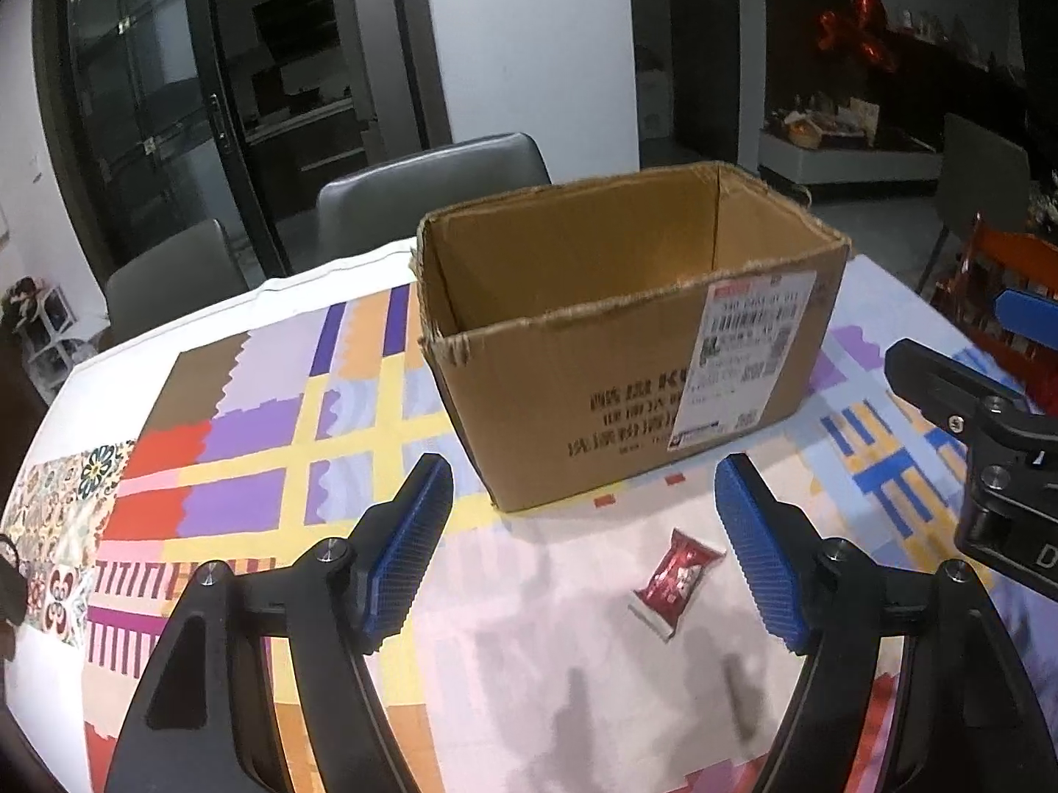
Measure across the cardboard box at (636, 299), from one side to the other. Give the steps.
Physical size ≈ 20.3 cm
Edge pixels: (601, 179), (682, 456)
Size in pixels = √((682 − 601)² + (456 − 179)²) = 289 px
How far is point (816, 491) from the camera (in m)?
0.27
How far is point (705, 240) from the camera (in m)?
0.37
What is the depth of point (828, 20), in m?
1.76
